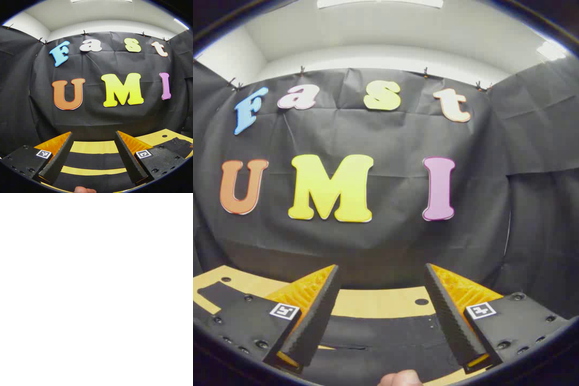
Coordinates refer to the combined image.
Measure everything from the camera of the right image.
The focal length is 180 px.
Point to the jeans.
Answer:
[381, 332]

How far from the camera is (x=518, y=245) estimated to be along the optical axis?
68.7 cm

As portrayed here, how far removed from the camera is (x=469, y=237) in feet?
2.51

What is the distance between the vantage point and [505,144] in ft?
2.70

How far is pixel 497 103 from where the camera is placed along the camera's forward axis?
84.3 centimetres

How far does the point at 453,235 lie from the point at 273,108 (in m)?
1.20

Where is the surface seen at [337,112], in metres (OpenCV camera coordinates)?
(-0.242, -0.464, 0.760)

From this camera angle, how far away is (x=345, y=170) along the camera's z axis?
693mm

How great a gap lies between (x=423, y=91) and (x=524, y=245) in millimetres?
1154

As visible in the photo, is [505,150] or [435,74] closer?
[505,150]

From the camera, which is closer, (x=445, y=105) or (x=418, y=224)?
(x=418, y=224)

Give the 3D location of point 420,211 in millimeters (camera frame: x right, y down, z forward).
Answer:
(147, 91, 717)

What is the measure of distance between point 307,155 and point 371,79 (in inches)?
26.57

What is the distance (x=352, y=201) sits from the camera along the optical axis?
2.216ft

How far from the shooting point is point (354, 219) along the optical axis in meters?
0.67

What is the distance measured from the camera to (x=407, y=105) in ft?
2.73

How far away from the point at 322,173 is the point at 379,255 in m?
0.45

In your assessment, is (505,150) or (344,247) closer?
(344,247)
